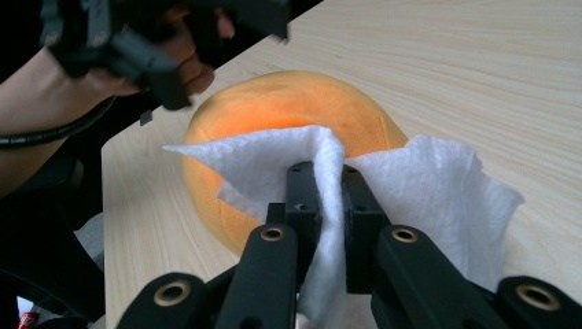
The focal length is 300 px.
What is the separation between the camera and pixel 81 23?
15.3 centimetres

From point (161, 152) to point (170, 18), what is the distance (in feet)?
0.75

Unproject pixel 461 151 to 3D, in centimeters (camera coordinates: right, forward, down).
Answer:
(6.2, 10.8, -0.5)

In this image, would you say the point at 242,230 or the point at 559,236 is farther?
the point at 559,236

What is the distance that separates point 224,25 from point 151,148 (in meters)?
0.26

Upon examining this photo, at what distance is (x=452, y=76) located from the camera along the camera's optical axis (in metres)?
0.27

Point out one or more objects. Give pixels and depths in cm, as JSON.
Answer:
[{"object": "white wipe", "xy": [412, 185], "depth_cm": 9.8}]

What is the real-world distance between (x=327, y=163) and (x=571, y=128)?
0.19 m

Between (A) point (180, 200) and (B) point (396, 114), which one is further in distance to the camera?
(A) point (180, 200)

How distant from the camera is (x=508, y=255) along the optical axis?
0.498ft

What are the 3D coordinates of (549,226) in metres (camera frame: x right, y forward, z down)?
(0.135, 0.154, 0.033)

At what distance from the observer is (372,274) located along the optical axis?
7.3 centimetres

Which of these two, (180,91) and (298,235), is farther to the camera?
(180,91)

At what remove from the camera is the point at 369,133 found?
131 millimetres

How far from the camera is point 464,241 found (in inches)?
3.83

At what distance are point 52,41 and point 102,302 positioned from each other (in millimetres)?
453

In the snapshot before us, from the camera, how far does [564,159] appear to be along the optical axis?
176 mm

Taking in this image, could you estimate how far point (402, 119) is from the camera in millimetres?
255
